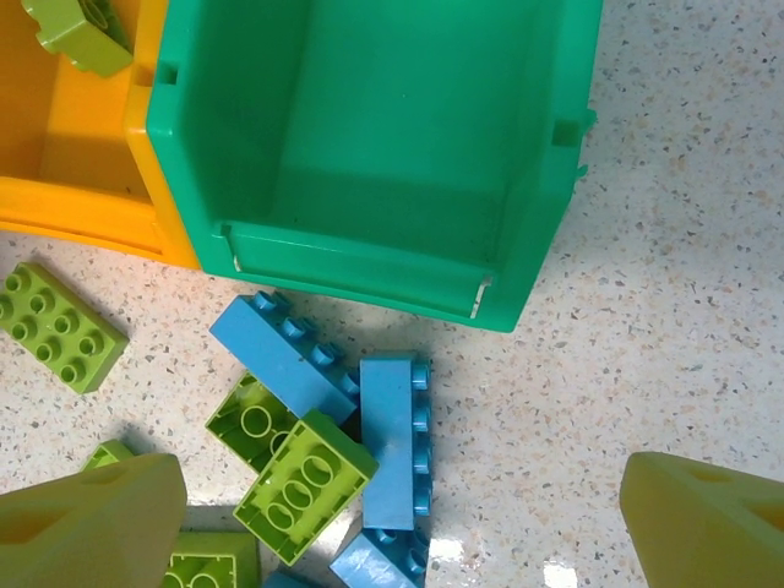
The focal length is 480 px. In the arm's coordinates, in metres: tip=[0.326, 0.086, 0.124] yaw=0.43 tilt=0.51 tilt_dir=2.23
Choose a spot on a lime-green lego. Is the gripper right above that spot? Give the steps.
Lime-green lego: at (305, 483)
Spot straight below the gripper: (433, 392)
Error right in the image ≈ -0.046 m
Error up in the image ≈ -0.030 m
Image right, in the arm's axes = (cos(yaw), sin(yaw)) = (cos(0.43), sin(0.43)) = (0.909, 0.417)
Image up, in the arm's axes = (-sin(yaw), cos(yaw)) = (-0.417, 0.909)
Move = error right × image right + error up × image up = -0.046 × (0.909, 0.417) + (-0.030) × (-0.417, 0.909) = (-0.029, -0.046) m
New position = tip + move = (0.326, 0.086) + (-0.029, -0.046) = (0.297, 0.040) m
Distance to move = √((-0.029)² + (-0.046)²) = 0.054 m
Lined up (within 0.02 m)? 0.054 ≥ 0.02, so no
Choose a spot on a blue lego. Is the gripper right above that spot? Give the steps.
Blue lego: at (395, 441)
Spot straight below the gripper: (433, 392)
Error right in the image ≈ -0.012 m
Error up in the image ≈ -0.015 m
Image right, in the arm's axes = (cos(yaw), sin(yaw)) = (cos(0.43), sin(0.43)) = (0.909, 0.417)
Image up, in the arm's axes = (-sin(yaw), cos(yaw)) = (-0.417, 0.909)
Move = error right × image right + error up × image up = -0.012 × (0.909, 0.417) + (-0.015) × (-0.417, 0.909) = (-0.005, -0.019) m
New position = tip + move = (0.326, 0.086) + (-0.005, -0.019) = (0.321, 0.067) m
Distance to move = √((-0.005)² + (-0.019)²) = 0.01965 m
Lined up (within 0.02 m)? 0.01965 < 0.02, so yes
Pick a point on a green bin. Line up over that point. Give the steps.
Green bin: at (368, 262)
Spot straight below the gripper: (433, 392)
Error right in the image ≈ -0.020 m
Error up in the image ≈ 0.050 m
Image right, in the arm's axes = (cos(yaw), sin(yaw)) = (cos(0.43), sin(0.43)) = (0.909, 0.417)
Image up, in the arm's axes = (-sin(yaw), cos(yaw)) = (-0.417, 0.909)
Move = error right × image right + error up × image up = -0.020 × (0.909, 0.417) + 0.050 × (-0.417, 0.909) = (-0.039, 0.037) m
New position = tip + move = (0.326, 0.086) + (-0.039, 0.037) = (0.287, 0.123) m
Distance to move = √((-0.039)² + 0.037²) = 0.054 m
Already lined up (within 0.02 m)? 0.054 ≥ 0.02, so no
